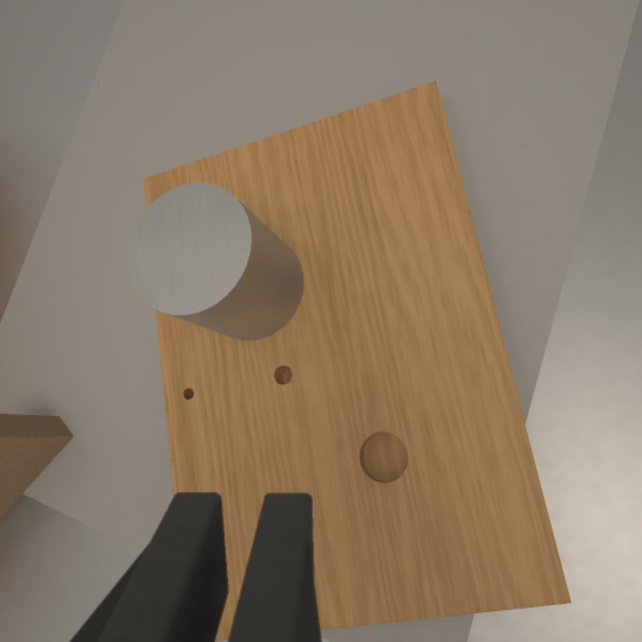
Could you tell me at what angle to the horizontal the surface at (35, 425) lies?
Around 90 degrees
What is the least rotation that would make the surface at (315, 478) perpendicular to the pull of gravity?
Around 0 degrees
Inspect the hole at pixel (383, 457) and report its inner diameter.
Around 19 mm
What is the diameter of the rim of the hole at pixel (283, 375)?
Around 8 mm
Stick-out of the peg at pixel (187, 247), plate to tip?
Around 55 mm
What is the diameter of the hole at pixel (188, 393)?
Around 5 mm
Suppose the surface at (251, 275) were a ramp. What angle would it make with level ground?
Around 90 degrees
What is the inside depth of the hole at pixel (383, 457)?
Around 7 mm
